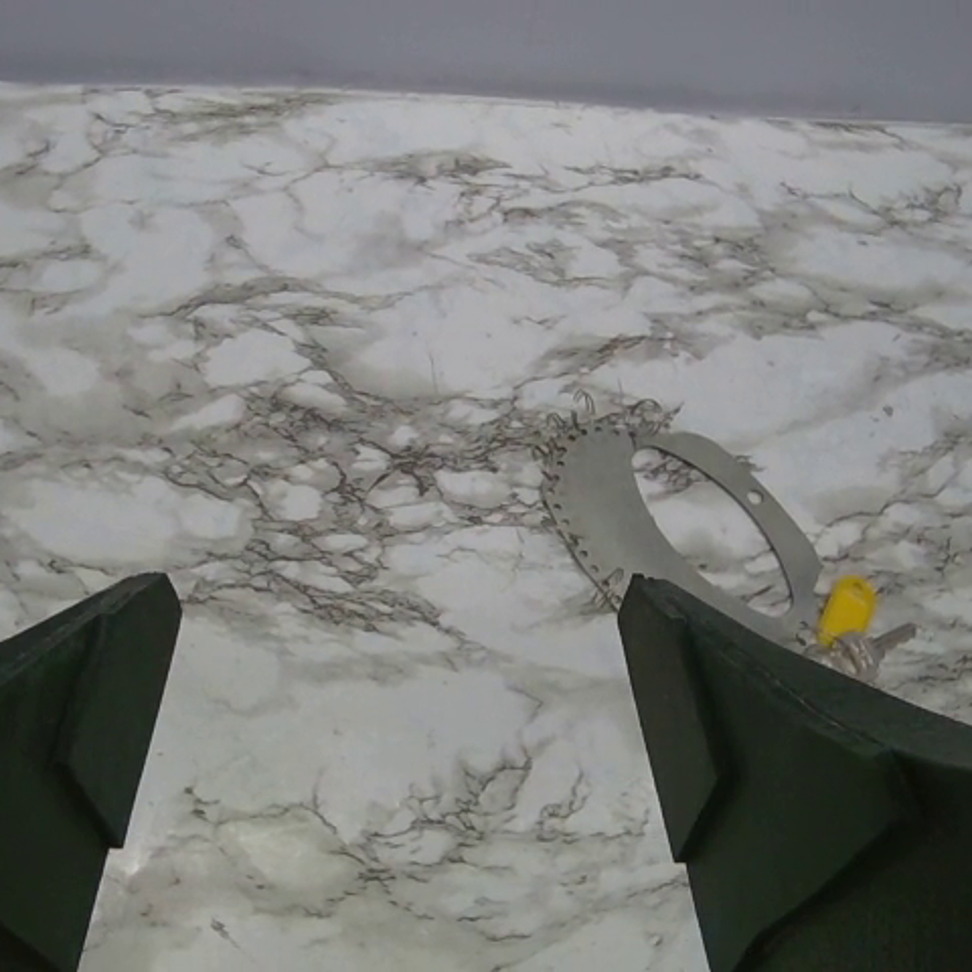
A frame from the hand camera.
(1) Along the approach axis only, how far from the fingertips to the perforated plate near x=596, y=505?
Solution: Roughly 7.4 inches.
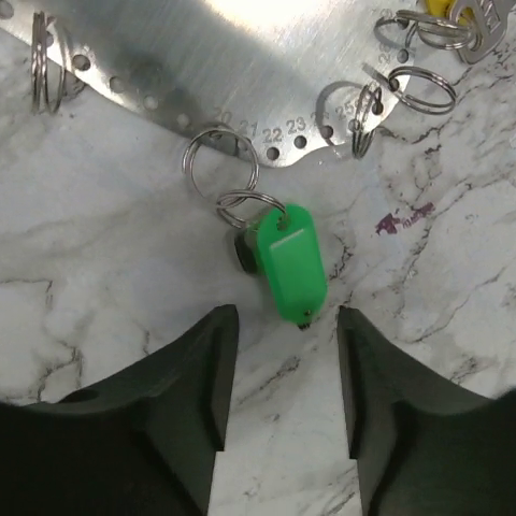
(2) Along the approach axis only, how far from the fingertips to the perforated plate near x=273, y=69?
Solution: Roughly 1.8 inches.
